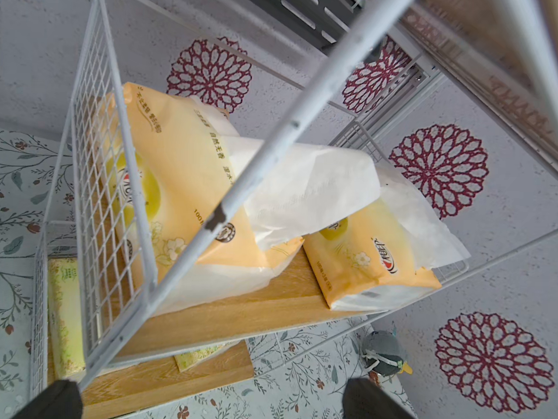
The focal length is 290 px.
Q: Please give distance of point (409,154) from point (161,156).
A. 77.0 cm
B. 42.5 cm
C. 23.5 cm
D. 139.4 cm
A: A.
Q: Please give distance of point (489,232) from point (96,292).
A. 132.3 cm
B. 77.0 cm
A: B.
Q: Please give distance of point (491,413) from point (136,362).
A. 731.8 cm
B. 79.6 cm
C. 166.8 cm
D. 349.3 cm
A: B.
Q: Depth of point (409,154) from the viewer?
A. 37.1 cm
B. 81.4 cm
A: B.
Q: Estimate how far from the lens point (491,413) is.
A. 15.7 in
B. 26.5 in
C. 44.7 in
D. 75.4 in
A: B.
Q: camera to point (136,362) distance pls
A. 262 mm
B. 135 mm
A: B.
